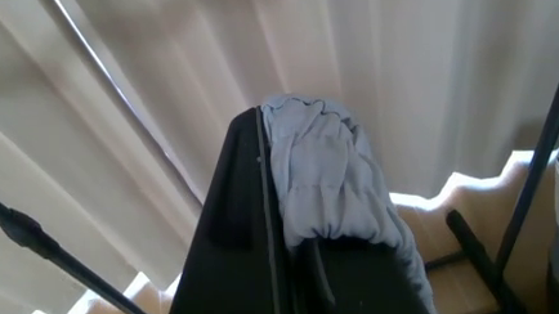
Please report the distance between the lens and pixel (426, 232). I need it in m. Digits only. 1.229
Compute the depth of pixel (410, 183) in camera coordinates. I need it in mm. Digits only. 1183
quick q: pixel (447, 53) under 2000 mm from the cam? yes
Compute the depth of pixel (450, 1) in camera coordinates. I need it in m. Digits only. 0.730
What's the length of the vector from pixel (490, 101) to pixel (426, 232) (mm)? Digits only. 426
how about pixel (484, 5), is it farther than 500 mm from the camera yes
